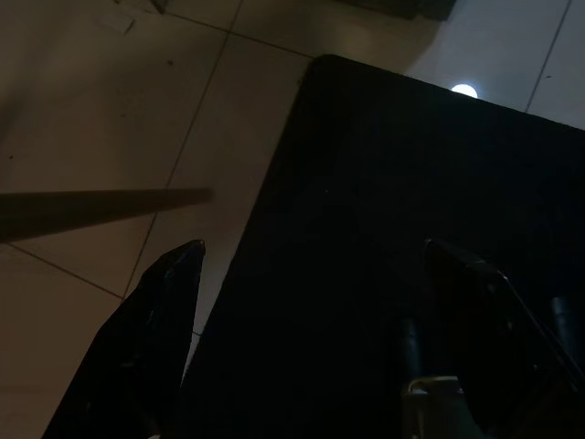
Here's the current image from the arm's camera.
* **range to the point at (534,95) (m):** 0.596
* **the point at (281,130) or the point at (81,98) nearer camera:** point at (281,130)
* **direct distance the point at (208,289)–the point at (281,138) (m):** 0.298
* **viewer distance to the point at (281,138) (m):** 0.666
